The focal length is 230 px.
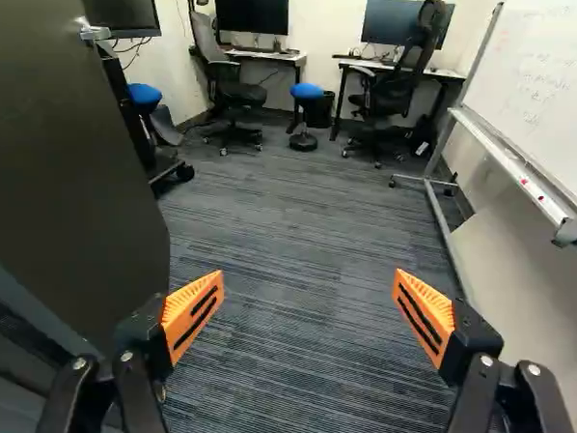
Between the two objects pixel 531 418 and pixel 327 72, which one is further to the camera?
pixel 327 72

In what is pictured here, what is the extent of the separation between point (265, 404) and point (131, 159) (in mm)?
1105

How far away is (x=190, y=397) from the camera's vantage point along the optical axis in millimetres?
822

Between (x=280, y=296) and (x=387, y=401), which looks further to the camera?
(x=280, y=296)

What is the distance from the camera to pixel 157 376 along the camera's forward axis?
0.115 metres

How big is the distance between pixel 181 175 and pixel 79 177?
134.9 cm

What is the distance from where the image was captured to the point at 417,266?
130.9 cm

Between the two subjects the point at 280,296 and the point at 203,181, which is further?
the point at 203,181

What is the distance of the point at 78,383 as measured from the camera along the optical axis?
94 millimetres

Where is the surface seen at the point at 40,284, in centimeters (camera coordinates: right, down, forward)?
(-43.0, 11.8, 40.6)

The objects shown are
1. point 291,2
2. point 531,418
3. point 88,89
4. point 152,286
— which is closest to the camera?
point 531,418

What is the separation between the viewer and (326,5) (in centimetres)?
253.5

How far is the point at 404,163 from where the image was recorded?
7.680 ft

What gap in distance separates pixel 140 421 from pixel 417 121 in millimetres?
3429

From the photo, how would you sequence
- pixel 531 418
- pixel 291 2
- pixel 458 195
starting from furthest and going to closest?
pixel 291 2
pixel 458 195
pixel 531 418

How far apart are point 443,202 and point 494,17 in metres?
1.175

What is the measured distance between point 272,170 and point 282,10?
1.710 metres

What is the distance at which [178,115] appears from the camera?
2.688 m

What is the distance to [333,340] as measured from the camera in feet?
3.220

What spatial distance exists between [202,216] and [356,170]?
144.5 cm

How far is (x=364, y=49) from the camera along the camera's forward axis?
8.557 ft

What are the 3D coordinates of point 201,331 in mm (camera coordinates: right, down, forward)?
(-382, 501, 1009)

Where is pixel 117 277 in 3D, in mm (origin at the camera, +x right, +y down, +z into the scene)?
(-505, 181, 696)
